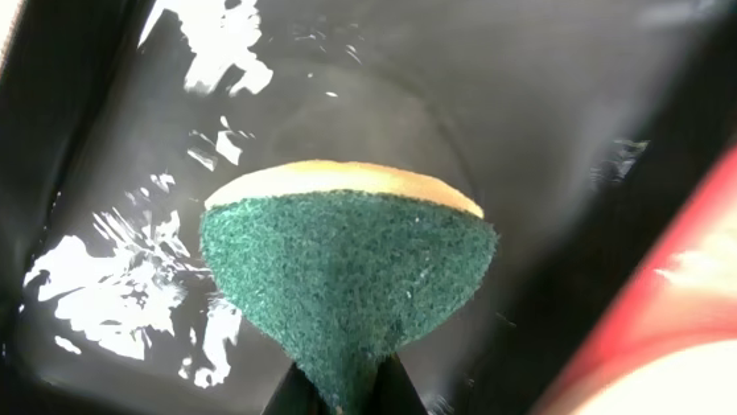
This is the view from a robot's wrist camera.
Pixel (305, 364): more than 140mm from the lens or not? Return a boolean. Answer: false
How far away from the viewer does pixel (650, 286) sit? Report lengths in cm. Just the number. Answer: 17.5
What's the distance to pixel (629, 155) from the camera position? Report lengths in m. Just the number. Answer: 0.157
